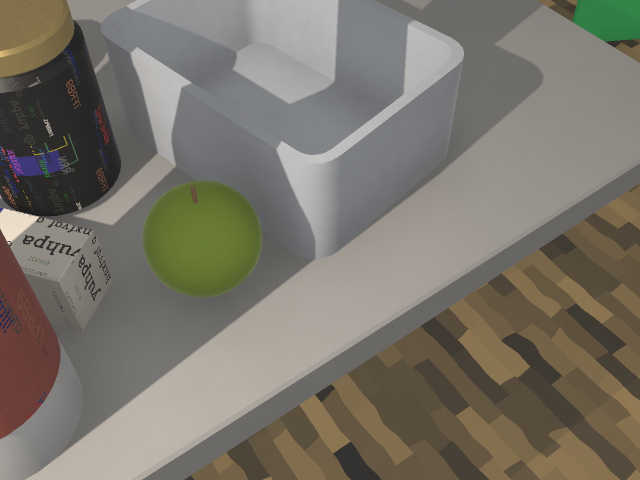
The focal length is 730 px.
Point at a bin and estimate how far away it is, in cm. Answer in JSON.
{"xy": [295, 97], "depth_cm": 49.9}
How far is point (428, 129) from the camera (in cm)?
42.0
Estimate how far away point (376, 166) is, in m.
0.395
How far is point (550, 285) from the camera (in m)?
1.275
